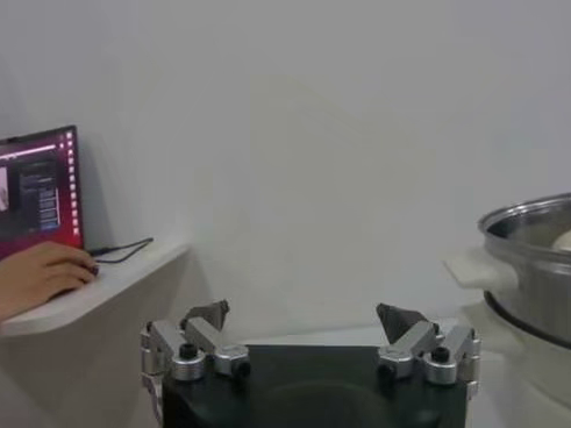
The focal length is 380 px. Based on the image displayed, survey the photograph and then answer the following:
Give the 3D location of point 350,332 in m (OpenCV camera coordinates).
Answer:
(0.116, 0.210, 0.680)

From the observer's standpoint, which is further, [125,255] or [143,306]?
[143,306]

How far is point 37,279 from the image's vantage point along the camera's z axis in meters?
0.448

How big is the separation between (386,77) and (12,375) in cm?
100.6

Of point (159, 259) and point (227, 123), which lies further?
point (227, 123)

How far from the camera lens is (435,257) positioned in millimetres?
659

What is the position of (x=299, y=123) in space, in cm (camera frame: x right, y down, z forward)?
(2.5, -15.8, 67.2)

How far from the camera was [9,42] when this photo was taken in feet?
2.475

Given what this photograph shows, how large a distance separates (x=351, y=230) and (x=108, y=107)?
0.515 meters

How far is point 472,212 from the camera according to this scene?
0.639m

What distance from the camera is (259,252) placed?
71.5 centimetres

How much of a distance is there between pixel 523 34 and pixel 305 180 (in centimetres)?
41.7

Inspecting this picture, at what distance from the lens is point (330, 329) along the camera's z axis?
704 millimetres

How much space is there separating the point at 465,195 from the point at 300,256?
0.302m

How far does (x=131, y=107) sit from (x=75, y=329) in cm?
47.9

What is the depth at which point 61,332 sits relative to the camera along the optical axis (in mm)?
814

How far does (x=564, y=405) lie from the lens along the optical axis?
0.959 ft

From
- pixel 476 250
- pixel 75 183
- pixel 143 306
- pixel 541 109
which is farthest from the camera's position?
pixel 143 306

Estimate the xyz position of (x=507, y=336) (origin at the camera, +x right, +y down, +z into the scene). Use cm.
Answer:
(19.0, 10.5, 32.2)

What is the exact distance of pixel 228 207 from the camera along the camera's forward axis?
0.714m

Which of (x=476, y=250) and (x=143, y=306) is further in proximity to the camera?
(x=143, y=306)

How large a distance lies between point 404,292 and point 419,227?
0.392ft

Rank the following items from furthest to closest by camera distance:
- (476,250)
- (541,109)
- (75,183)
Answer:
(75,183) > (541,109) > (476,250)
